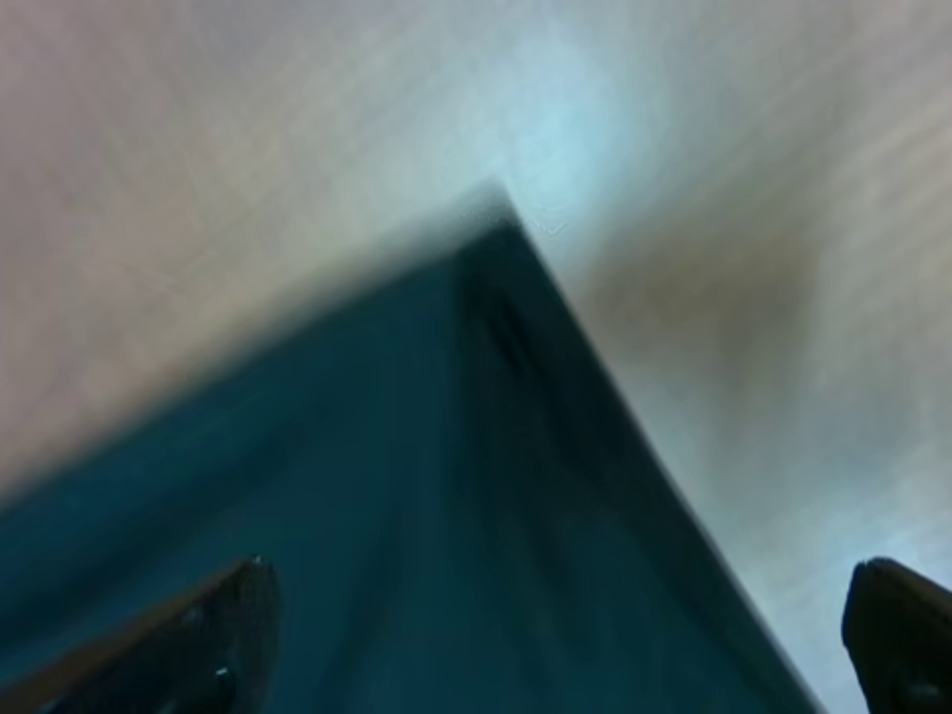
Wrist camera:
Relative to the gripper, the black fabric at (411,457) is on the left.
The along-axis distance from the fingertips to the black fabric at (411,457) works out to 132 mm.
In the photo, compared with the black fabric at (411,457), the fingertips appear lower.
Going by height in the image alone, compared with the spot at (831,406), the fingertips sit lower.
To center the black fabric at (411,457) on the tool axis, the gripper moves 57 mm to the left and 65 mm down.
